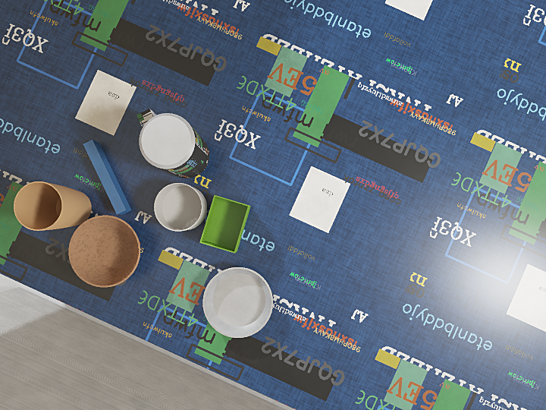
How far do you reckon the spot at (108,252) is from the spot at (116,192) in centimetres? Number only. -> 8.7
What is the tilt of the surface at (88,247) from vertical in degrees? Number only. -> 28
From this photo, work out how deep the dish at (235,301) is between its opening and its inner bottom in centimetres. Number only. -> 1.9
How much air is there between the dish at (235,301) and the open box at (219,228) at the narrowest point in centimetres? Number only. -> 2.0
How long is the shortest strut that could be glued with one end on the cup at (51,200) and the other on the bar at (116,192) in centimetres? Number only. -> 3.2
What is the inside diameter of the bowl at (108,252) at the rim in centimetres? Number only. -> 9.1
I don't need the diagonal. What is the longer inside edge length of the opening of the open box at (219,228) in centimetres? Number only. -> 6.5
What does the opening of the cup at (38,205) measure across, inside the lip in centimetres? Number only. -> 5.8
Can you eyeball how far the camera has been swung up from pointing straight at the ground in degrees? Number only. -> 2
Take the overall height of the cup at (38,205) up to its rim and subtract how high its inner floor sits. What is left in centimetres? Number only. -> 9.1
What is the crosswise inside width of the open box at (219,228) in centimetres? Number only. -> 4.7
